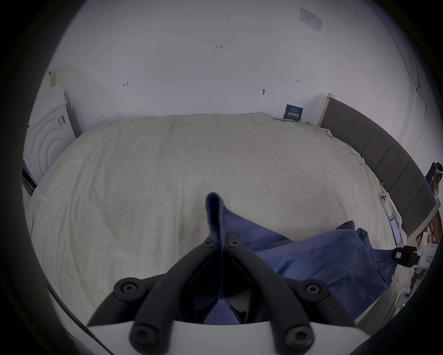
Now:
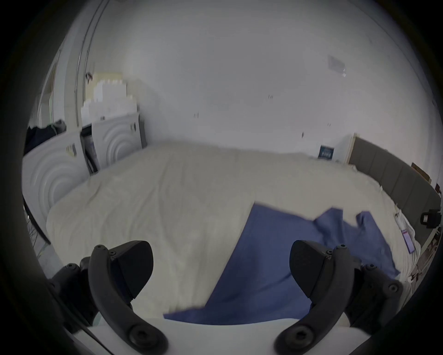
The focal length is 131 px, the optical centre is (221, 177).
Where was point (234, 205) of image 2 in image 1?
[147, 224]
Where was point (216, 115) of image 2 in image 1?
[148, 79]
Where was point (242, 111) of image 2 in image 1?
[181, 68]
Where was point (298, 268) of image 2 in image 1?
on the gripper
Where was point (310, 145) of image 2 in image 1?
[273, 104]
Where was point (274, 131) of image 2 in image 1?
[225, 89]
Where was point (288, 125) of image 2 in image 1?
[244, 80]
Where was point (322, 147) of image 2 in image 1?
[288, 106]
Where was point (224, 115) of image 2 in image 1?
[158, 77]
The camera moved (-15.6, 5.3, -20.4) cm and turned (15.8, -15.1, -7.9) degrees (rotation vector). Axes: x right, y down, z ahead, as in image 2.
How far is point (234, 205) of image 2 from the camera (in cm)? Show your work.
In image 1: (147, 224)
Lens distortion: too large to triangulate
Estimated depth: about 44.6 cm
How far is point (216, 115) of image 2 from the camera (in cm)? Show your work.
In image 1: (148, 79)
Lens distortion: too large to triangulate
Estimated depth: about 106.8 cm
